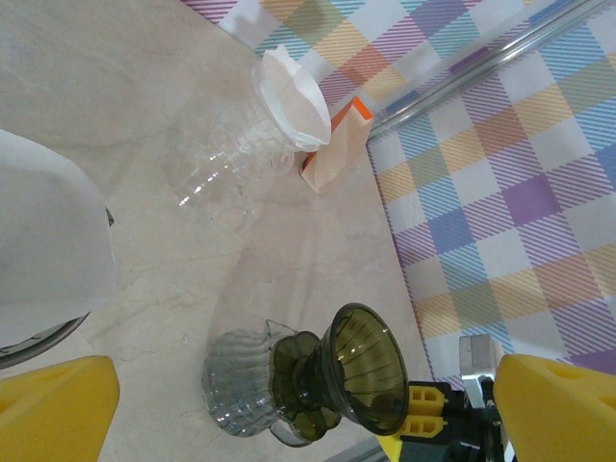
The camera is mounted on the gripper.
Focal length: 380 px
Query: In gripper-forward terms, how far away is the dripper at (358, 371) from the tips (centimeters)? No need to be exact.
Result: 19 centimeters
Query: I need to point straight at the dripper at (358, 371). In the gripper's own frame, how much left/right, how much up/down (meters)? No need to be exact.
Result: 0.05 meters to the right, 0.20 meters down
